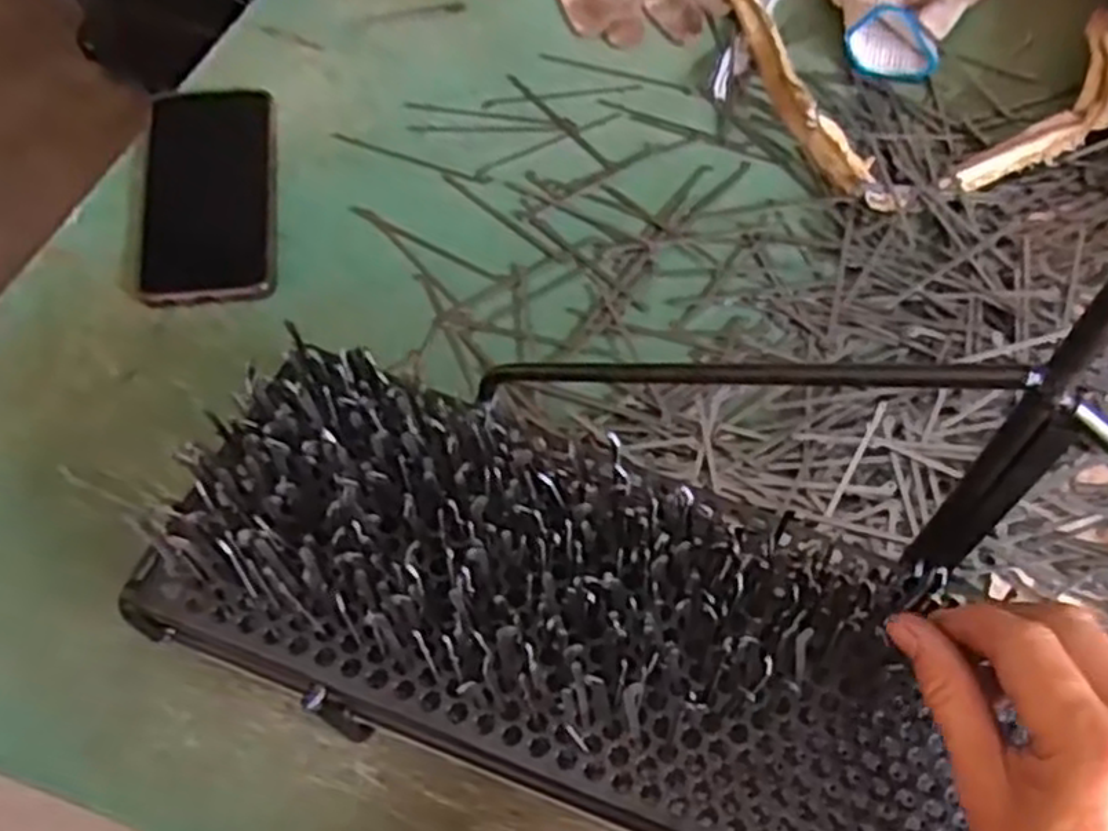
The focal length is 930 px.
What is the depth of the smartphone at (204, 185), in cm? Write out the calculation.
Edges: (206, 91), (204, 302)
Real span across the view ≈ 12.9 cm
Span in the image = √((206 − 204)² + (302 − 91)²) = 211 px
Distance = focal length × real span / span in the image = 930 × 12.9 / 211 = 56.9 cm
